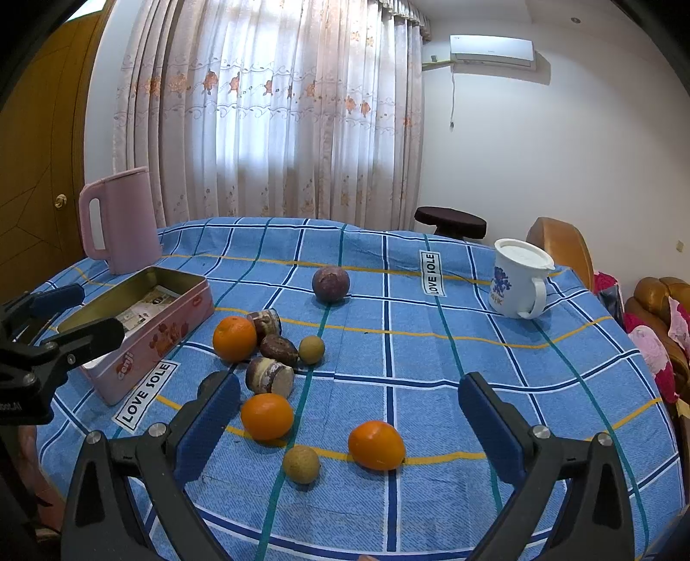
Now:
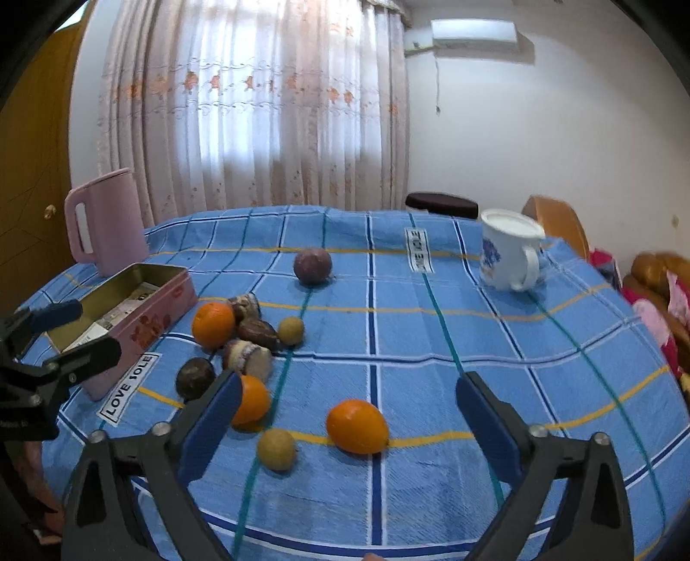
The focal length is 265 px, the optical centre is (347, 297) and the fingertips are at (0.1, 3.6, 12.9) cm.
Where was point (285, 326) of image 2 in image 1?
[307, 345]
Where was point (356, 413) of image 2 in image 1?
[377, 433]
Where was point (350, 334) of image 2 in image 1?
[367, 355]
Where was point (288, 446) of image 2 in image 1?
[312, 461]
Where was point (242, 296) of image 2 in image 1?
[263, 312]
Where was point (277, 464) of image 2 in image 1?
[301, 477]
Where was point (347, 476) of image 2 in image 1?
[365, 489]
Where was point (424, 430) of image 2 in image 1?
[435, 450]
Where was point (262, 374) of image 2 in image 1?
[285, 392]
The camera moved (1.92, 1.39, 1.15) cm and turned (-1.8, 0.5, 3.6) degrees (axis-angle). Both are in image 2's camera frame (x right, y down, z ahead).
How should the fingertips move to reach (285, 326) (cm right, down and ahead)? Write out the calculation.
Match in image 1: (307, 345)
Lens distortion: small
With the camera's turn undone = (307, 345) rotated by (1.8, -0.5, -3.6) degrees = (308, 339)
Disparity in x = 308 - 285 = 23 px
Pixels from centre = 308 - 347 = -39 px
Depth = (focal length * move right - pixels from centre * move ahead) / disparity = (265 * 1.92 - (-39) * 1.15) / 23 = (508.8 - (-44.85)) / 23 = 553.65 / 23 = 24.1 cm
Right of the camera ~ -5.8 cm
Down from the camera ~ 2.7 cm
From the fingertips = (right, down, depth) - fingertips = (-5.8, 2.7, 24.1) - (0.1, 3.6, 12.9) = (-5.9, -0.9, 11.2) cm
If I closed now, would that point be between the fingertips? no
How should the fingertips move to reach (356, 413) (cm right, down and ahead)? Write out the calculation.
Match in image 1: (377, 433)
Lens distortion: too large to triangulate
Depth by eye ~ 14.7 cm
Right of the camera ~ 0.5 cm
Down from the camera ~ 6.9 cm
From the fingertips = (right, down, depth) - fingertips = (0.5, 6.9, 14.7) - (0.1, 3.6, 12.9) = (0.4, 3.3, 1.8) cm
If I closed now, would that point be between the fingertips? no
